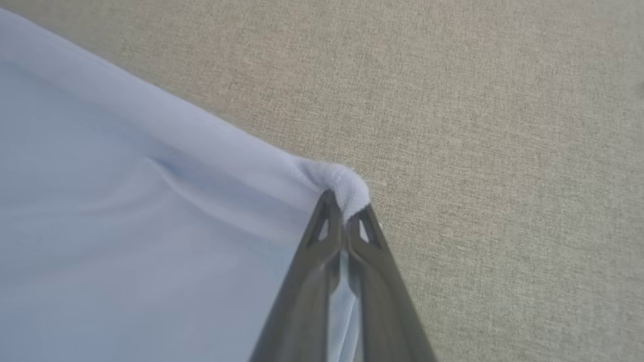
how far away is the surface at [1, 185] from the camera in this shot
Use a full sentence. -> From the lens, the surface at [1, 185] is about 0.172 m away.
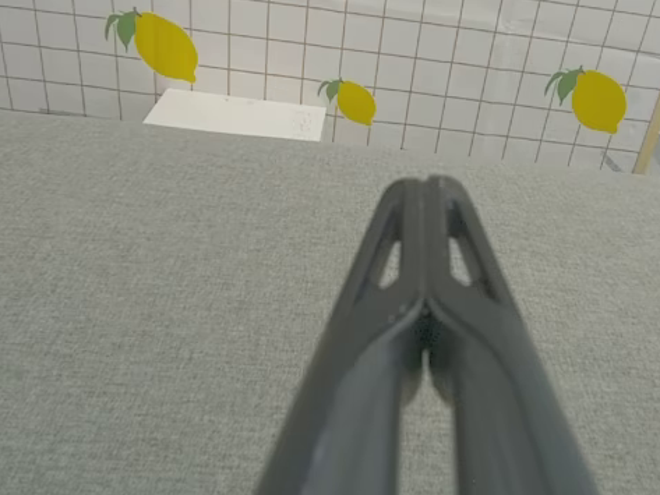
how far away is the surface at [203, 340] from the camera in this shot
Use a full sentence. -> From the lens, the surface at [203, 340] is about 0.274 m away.
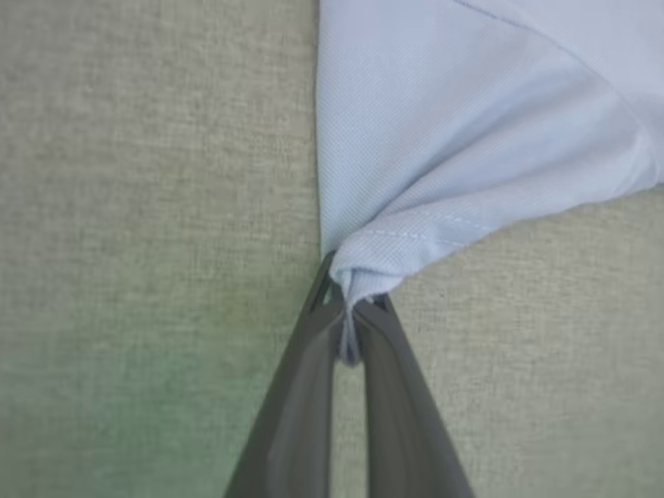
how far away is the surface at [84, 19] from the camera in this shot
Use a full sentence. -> From the lens, the surface at [84, 19] is about 0.088 m away.
